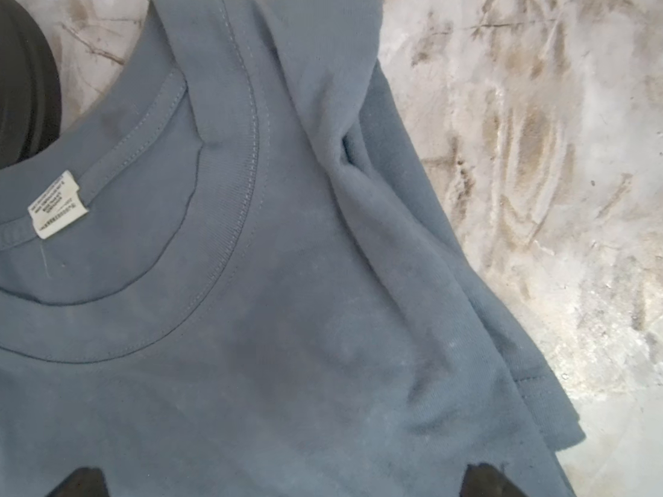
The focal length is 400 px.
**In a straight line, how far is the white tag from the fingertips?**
14.6 cm

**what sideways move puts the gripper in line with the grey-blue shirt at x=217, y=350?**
left by 3.0 cm

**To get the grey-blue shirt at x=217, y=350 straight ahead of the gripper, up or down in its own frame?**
down

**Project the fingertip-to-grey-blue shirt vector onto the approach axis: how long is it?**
7.4 cm

